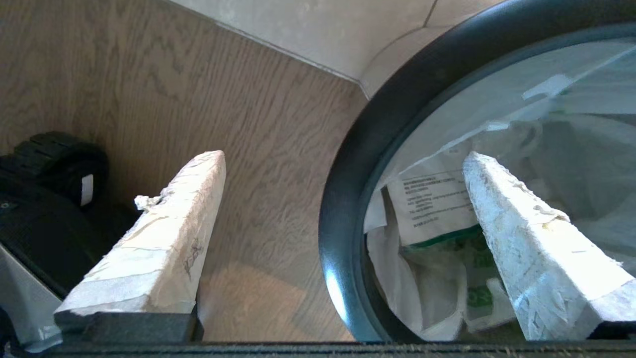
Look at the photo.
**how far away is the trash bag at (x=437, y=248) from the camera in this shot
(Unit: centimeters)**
around 24.7 centimeters

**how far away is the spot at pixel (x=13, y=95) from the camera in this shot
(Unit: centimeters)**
around 54.1 centimeters

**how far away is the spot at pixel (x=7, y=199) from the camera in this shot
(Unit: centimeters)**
around 35.0 centimeters

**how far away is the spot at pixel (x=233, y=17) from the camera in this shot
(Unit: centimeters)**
around 44.3 centimeters

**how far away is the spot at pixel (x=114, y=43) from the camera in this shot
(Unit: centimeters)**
around 48.3 centimeters

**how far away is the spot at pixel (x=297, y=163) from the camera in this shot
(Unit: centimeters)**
around 50.2 centimeters

